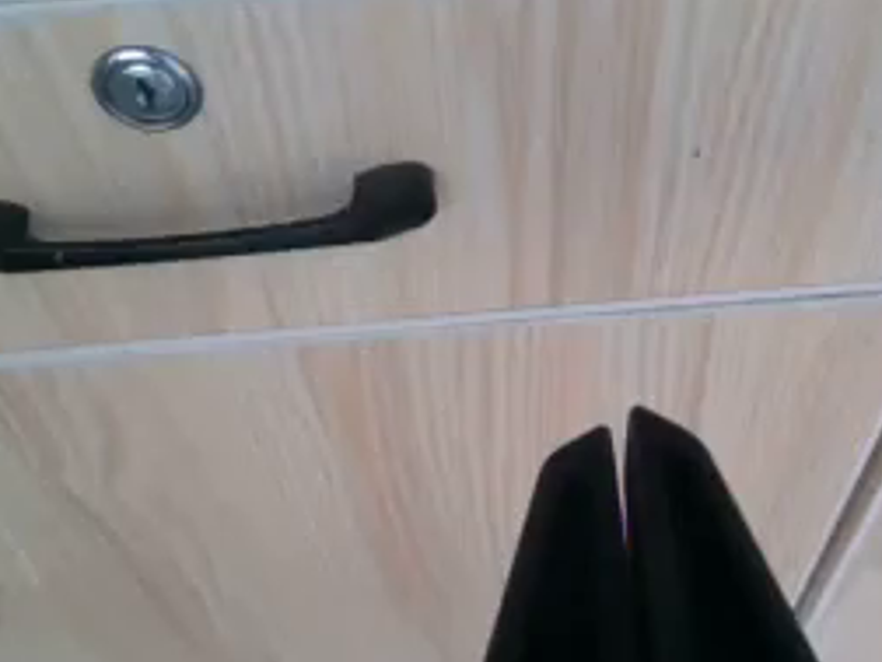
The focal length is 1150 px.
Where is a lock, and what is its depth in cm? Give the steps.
Position in the image: (152, 89)
Opposite edges: (92, 89), (201, 89)
Size in pixels = 201 − 92 = 109 px
Real size ≈ 2.4 cm
Depth = focal length × real size ÷ size in pixels = 1150 × 2.4 ÷ 109 = 25.3 cm
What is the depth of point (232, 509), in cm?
45.1
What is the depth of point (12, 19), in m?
0.236
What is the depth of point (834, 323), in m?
0.379
